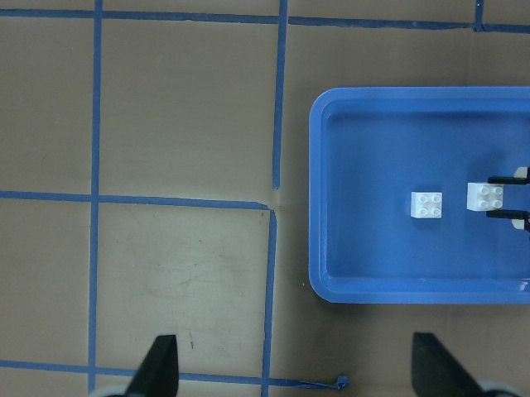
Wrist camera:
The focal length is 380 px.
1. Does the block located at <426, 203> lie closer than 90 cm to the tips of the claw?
yes
